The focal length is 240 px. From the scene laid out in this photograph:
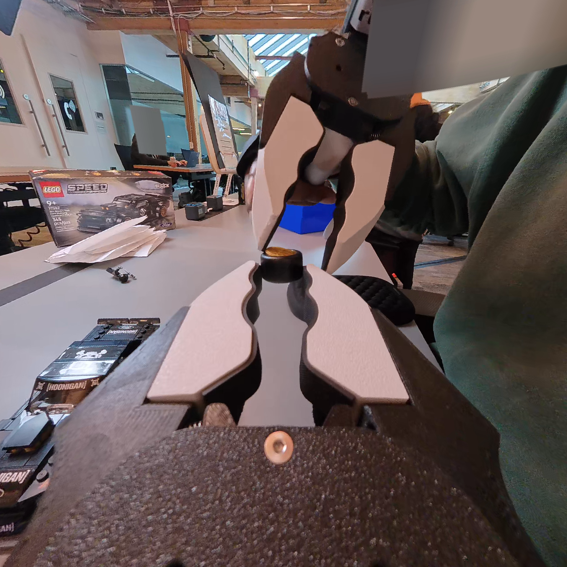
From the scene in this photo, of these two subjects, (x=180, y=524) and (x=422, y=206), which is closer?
(x=180, y=524)

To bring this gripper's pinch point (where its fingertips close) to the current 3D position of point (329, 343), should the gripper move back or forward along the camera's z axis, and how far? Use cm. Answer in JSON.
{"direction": "back", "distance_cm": 6.5}

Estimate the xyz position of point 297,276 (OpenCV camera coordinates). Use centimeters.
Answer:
(0.8, -0.4, 13.1)

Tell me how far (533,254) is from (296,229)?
0.627 m

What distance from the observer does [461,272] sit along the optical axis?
0.248m

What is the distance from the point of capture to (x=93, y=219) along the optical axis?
53.9 cm

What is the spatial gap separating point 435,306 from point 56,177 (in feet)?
2.539

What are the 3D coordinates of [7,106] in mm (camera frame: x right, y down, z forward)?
(-4098, -2626, 3528)

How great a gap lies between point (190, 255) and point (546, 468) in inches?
21.78

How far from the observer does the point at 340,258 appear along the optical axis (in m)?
0.139

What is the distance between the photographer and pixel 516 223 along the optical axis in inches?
7.69

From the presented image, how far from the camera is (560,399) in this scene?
0.137 meters

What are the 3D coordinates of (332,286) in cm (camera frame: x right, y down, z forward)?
(2.2, 0.1, 10.7)

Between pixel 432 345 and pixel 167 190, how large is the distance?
676 millimetres

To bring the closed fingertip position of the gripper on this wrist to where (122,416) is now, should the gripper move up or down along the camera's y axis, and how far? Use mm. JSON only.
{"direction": "down", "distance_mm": 41}

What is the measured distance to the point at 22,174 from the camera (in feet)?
4.789

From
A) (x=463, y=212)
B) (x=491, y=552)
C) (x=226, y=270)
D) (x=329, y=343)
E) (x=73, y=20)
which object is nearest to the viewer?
(x=491, y=552)

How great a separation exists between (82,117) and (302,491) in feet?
22.254

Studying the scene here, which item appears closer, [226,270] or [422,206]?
[422,206]

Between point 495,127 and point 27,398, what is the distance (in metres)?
0.509

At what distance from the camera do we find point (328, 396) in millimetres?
68

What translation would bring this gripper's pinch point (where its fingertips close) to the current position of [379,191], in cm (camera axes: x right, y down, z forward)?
(5.9, -4.6, 0.0)

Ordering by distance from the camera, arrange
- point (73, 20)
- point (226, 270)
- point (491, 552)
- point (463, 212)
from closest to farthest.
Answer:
point (491, 552) < point (463, 212) < point (226, 270) < point (73, 20)

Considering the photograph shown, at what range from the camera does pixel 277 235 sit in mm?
726

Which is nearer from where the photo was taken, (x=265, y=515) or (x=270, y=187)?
(x=265, y=515)

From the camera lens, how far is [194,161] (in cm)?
345.8

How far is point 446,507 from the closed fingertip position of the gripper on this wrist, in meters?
0.117
